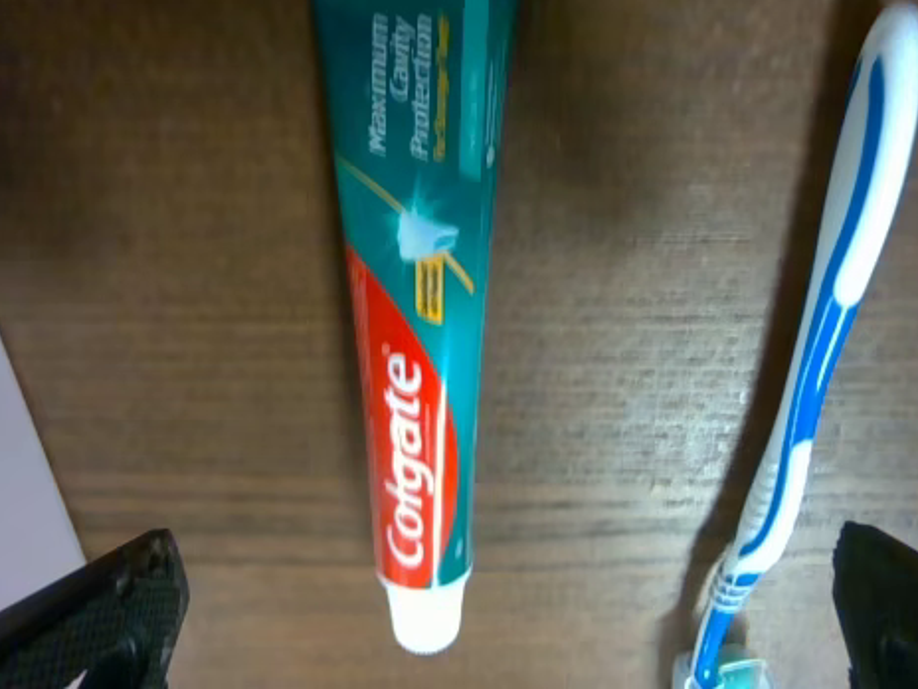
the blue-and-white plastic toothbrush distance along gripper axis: 3.9 centimeters
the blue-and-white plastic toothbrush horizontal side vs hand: right
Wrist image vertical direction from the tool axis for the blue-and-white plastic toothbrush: up
